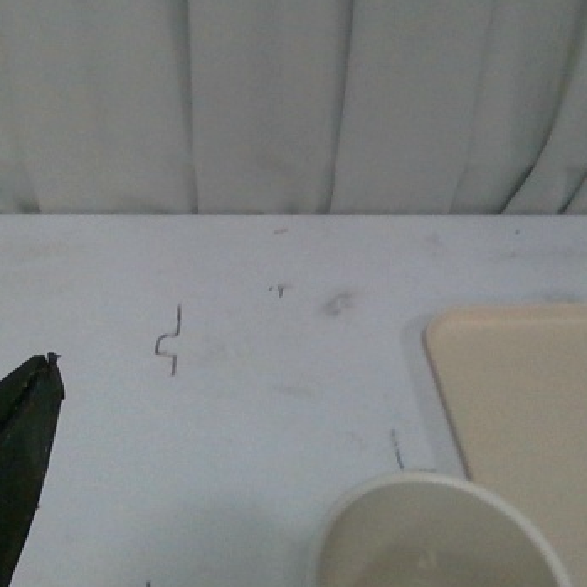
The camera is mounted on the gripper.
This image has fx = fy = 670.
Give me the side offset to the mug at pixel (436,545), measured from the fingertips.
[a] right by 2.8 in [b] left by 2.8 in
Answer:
[a] right by 2.8 in
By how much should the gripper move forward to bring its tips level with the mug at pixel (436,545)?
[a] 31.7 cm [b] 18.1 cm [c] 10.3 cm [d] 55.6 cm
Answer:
[c] 10.3 cm
